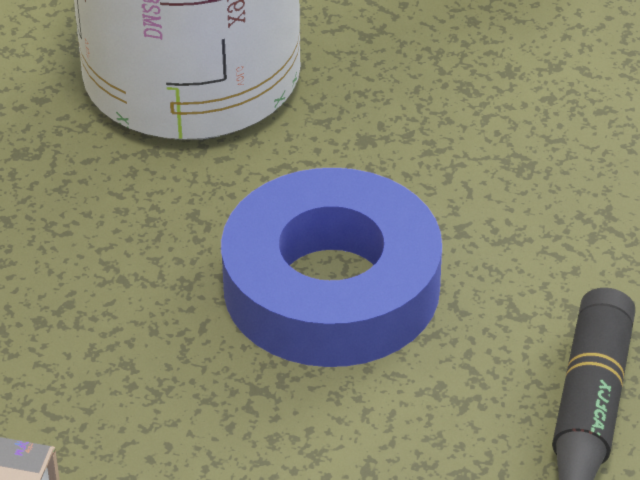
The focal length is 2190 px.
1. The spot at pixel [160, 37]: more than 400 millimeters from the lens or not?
Yes
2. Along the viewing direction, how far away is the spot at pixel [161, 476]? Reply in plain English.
The spot at pixel [161, 476] lies at roughly 624 millimeters from the camera.
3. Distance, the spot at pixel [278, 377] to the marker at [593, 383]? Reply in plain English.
distance from the spot at pixel [278, 377] to the marker at [593, 383] is roughly 94 millimeters
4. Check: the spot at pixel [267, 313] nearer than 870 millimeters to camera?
Yes
